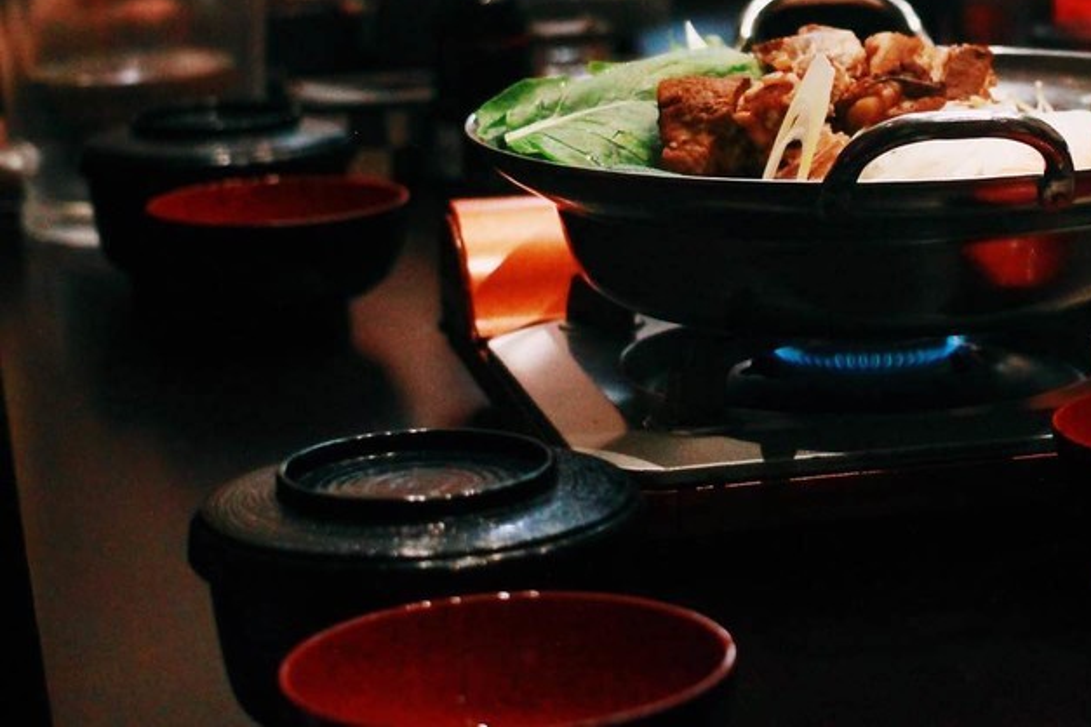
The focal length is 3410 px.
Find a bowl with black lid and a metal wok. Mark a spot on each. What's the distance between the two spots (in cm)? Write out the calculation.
Bowl with black lid: pixel (399, 534), depth ≈ 107.3 cm
Metal wok: pixel (919, 223), depth ≈ 117.8 cm
Gap across the image ≈ 18.9 cm
Depth gap = 117.8 − 107.3 = 10.5 cm
Straight-line distance = √(gap across the image² + depth gap²) = √(18.9² + 10.5²) = 21.6 cm
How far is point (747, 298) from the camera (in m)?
1.216
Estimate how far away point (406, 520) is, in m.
1.080
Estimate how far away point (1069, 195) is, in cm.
117.3
